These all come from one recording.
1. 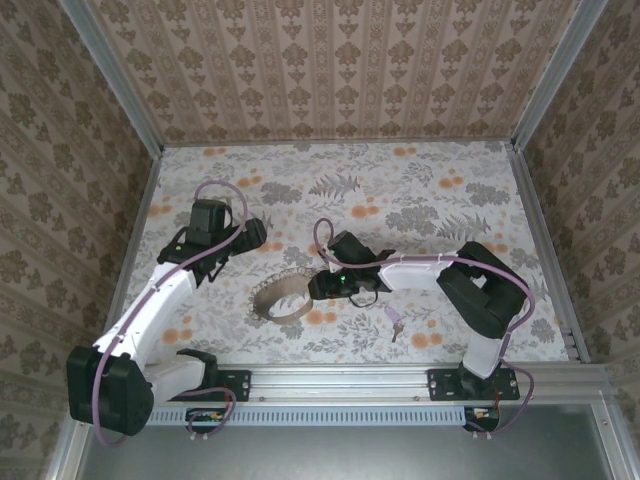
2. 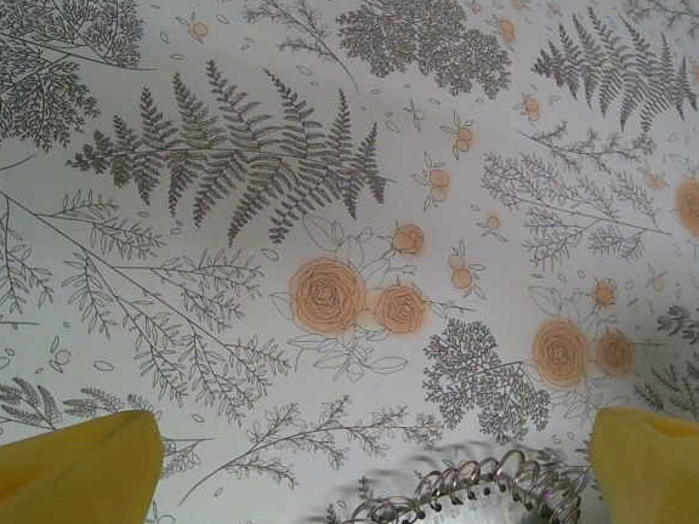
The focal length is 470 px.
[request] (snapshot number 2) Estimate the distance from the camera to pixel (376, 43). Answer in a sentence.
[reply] From the lens, pixel (376, 43) is about 29.0 cm away.
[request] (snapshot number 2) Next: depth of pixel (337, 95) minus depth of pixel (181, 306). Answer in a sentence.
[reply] Pixel (337, 95) is more remote from the camera than pixel (181, 306) by 4.7 cm.
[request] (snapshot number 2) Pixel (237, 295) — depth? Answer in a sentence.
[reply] The image puts pixel (237, 295) at a depth of 23.5 cm.
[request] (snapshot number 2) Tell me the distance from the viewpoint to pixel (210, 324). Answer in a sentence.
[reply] By my estimate, pixel (210, 324) is 22.9 cm from the camera.
